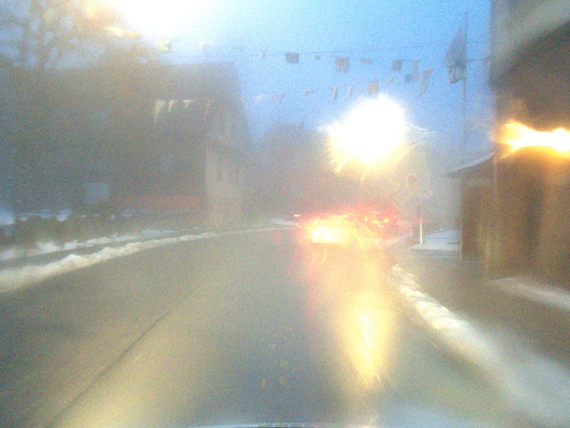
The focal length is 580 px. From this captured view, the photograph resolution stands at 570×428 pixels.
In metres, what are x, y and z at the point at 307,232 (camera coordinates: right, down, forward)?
(0.88, 0.66, 22.37)

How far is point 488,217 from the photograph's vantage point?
1719 cm

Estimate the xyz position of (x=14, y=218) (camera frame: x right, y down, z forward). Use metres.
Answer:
(-7.14, 0.12, 15.05)

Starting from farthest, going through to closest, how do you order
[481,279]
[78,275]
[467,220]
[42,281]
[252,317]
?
[467,220]
[481,279]
[78,275]
[42,281]
[252,317]

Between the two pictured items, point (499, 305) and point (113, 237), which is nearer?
point (499, 305)

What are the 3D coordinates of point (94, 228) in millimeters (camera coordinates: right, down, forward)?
(-6258, 440, 18798)

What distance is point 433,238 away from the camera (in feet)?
81.8

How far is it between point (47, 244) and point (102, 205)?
6.82 metres

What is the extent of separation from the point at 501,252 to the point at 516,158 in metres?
2.18

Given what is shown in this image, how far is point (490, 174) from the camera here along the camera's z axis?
49.0ft

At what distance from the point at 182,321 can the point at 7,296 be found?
3438 mm

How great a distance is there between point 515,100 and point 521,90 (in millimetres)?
431

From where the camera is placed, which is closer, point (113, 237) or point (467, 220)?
point (467, 220)

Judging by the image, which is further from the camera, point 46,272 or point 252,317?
point 46,272

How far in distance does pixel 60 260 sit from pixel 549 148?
10.7 meters

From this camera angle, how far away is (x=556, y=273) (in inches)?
456

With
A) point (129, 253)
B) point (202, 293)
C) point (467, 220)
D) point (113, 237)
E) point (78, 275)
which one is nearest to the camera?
point (202, 293)

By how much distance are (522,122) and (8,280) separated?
11218 millimetres

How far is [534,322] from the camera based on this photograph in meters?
7.80

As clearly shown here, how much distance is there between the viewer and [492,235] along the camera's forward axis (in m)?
17.3

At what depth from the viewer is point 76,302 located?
28.1 feet

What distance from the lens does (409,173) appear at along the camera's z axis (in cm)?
2512

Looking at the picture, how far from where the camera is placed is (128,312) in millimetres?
7985
